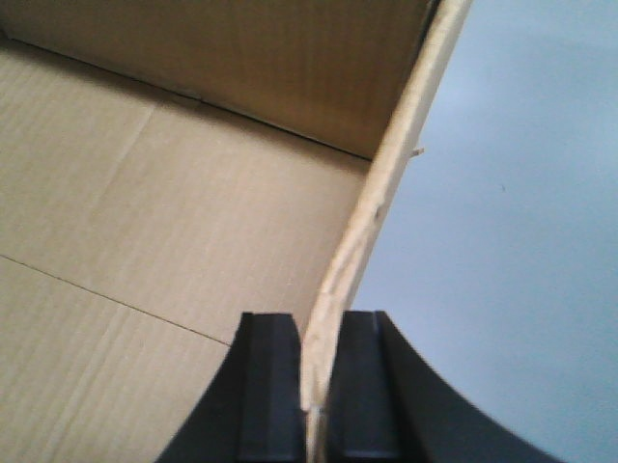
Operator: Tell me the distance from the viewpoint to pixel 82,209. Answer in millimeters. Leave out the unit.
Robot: 308
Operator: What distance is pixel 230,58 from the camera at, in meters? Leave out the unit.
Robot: 0.271
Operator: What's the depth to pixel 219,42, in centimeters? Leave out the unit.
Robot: 26.1
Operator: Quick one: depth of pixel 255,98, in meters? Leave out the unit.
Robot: 0.297
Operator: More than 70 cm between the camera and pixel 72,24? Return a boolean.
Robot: false
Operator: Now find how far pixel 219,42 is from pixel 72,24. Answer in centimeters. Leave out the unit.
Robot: 10.9
